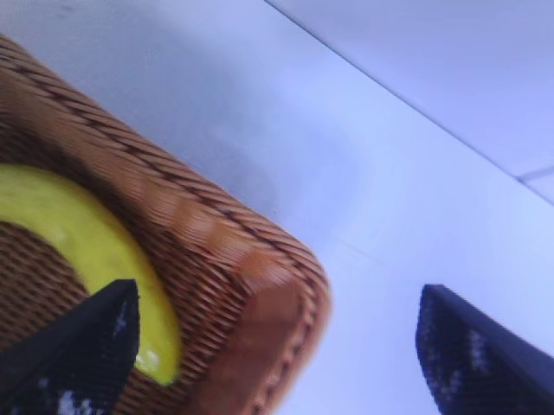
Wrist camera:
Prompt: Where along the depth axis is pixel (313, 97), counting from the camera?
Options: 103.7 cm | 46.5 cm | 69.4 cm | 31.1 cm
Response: 31.1 cm

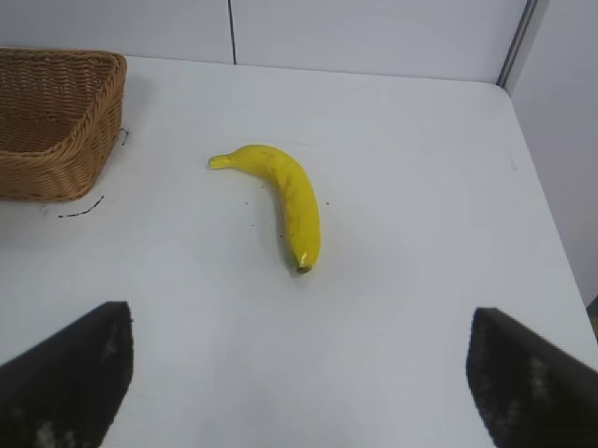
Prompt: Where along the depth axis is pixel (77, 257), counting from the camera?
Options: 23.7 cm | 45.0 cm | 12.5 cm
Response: 45.0 cm

